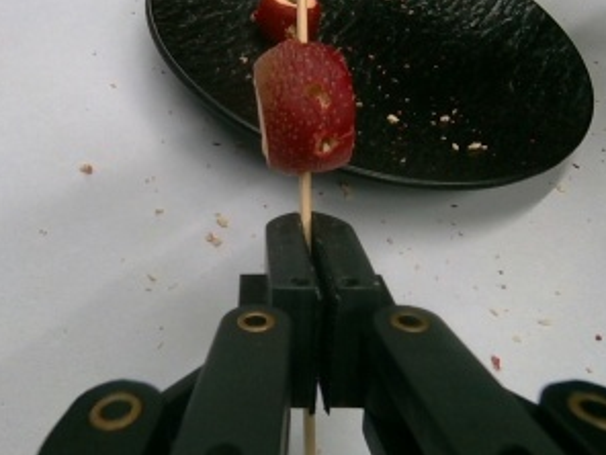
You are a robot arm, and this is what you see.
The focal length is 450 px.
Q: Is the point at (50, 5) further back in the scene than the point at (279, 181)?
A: yes
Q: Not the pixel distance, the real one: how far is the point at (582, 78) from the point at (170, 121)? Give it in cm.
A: 19.0 centimetres
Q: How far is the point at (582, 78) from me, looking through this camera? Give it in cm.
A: 21.9 centimetres
